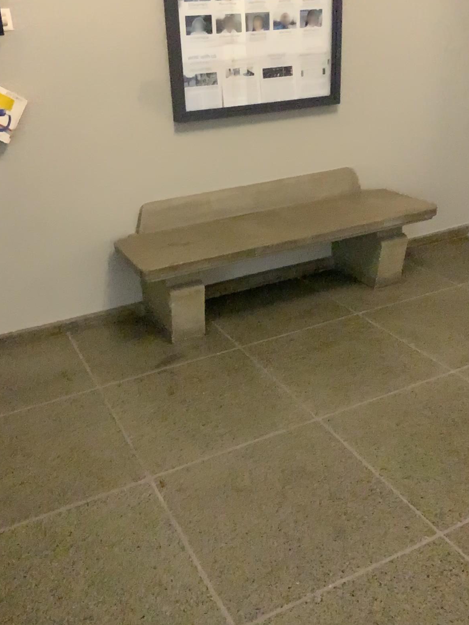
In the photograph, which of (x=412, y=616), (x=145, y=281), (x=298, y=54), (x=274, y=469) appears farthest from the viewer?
(x=298, y=54)

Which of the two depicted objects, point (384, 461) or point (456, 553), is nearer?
point (456, 553)

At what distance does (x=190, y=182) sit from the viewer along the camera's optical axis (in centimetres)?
334

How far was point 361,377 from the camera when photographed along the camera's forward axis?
2.76m

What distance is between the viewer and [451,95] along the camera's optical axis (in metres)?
3.84

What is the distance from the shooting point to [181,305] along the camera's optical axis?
3104 mm

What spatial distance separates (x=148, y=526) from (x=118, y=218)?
170 centimetres

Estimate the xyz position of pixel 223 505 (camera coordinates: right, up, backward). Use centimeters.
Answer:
(-4, -62, -209)

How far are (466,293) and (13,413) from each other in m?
2.37

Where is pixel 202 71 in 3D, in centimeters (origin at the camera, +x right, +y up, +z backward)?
(-16, 120, -313)

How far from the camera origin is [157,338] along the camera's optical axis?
3203 mm

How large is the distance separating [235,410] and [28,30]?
186 centimetres

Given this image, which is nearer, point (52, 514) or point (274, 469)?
point (52, 514)

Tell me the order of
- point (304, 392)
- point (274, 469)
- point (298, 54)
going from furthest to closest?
point (298, 54)
point (304, 392)
point (274, 469)

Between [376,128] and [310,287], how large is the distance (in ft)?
3.36

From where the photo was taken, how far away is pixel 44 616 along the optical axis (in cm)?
175

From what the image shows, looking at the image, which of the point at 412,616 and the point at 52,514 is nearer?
the point at 412,616

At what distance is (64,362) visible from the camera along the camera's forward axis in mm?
3014

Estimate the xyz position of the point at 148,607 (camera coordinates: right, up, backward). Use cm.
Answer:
(-23, -79, -176)

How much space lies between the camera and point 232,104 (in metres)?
3.27

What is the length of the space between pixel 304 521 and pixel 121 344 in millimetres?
1473

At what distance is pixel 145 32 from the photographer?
2948 mm

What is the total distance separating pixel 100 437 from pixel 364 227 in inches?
67.1
